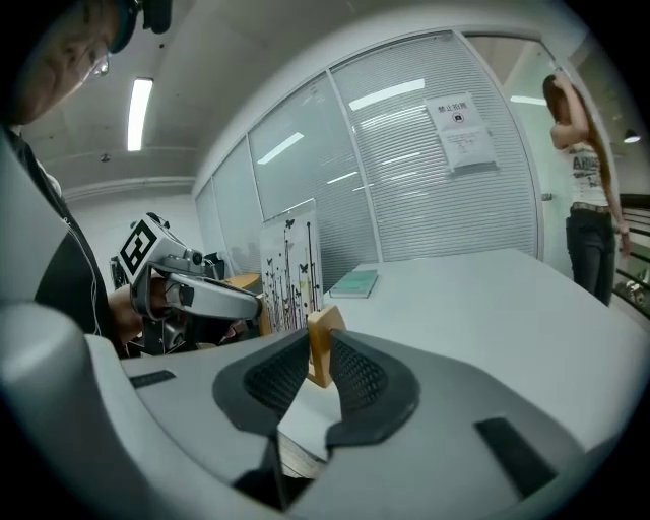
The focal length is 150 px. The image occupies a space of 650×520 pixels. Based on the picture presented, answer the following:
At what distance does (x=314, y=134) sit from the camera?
1089mm

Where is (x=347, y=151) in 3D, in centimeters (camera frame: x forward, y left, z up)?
(99.6, -18.4, 76.9)

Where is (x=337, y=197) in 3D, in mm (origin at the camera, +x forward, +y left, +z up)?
(1131, -114, 450)

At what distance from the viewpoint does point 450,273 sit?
57.6cm

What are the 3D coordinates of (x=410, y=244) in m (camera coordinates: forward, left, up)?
(0.932, -0.583, 0.078)

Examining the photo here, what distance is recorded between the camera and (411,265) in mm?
816

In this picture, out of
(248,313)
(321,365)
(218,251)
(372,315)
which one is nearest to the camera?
(321,365)

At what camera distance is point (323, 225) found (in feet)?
4.13

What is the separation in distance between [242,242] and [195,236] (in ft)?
6.28

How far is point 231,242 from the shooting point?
2129 millimetres

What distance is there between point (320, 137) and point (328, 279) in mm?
1220

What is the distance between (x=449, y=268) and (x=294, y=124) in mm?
1655

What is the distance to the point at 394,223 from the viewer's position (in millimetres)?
960

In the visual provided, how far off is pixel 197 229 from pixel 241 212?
6.596 ft

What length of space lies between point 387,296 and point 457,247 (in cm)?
65.6

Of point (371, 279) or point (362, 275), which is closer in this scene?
point (371, 279)

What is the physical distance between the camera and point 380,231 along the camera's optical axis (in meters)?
1.02

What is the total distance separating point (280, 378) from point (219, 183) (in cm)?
280.7

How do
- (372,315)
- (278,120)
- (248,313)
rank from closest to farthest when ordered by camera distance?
1. (248,313)
2. (372,315)
3. (278,120)

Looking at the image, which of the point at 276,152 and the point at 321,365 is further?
the point at 276,152

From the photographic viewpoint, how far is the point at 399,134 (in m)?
0.79

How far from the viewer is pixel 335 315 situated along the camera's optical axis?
0.12 metres
